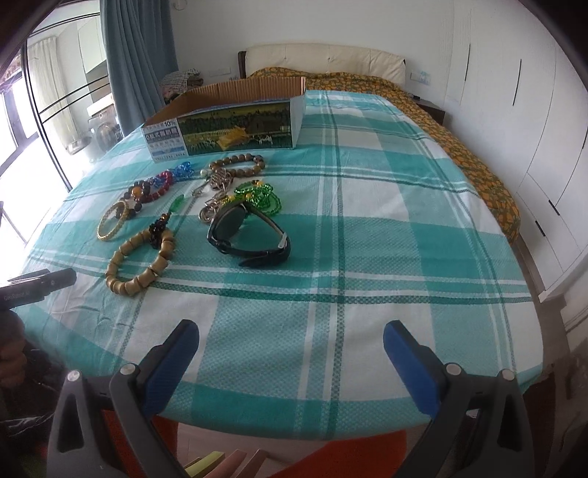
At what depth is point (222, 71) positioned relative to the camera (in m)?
1.84

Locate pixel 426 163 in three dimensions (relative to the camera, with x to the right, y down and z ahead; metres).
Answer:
(0.225, -0.150, 0.300)

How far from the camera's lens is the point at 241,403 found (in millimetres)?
127

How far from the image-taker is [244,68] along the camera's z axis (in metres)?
1.74

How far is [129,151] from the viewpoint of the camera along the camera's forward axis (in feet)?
1.42

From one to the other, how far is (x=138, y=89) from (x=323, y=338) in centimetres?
213.2

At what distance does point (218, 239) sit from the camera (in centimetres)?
19.9

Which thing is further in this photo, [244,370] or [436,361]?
[244,370]

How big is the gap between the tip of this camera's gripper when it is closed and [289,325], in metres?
0.04

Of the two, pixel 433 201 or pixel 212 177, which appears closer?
pixel 433 201

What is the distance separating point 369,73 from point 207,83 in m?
1.80

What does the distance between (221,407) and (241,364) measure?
0.118 ft

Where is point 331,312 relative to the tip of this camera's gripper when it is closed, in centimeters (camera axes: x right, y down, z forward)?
(3.1, 0.8, 3.7)

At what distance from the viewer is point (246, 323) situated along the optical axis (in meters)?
0.16

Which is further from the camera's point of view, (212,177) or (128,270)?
(212,177)

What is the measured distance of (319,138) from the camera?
0.35 metres

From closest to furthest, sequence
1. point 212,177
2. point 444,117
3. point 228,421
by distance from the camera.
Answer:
1. point 228,421
2. point 212,177
3. point 444,117

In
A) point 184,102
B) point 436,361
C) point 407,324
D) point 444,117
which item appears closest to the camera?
point 436,361

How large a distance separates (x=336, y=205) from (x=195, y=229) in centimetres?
15.6

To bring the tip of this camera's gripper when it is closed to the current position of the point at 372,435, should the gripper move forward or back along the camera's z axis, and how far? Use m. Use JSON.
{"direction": "back", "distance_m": 0.018}

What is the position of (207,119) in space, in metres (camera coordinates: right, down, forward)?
(-0.127, -0.209, 0.289)

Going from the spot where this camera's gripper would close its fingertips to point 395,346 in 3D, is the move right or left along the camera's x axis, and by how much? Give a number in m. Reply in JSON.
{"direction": "right", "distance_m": 0.050}

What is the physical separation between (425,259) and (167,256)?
0.25 m

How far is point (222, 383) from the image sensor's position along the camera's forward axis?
0.14 m

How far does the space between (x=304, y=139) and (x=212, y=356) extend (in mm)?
349

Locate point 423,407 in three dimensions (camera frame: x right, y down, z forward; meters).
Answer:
(0.052, 0.059, 0.061)

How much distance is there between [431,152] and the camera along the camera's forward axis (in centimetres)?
32.3
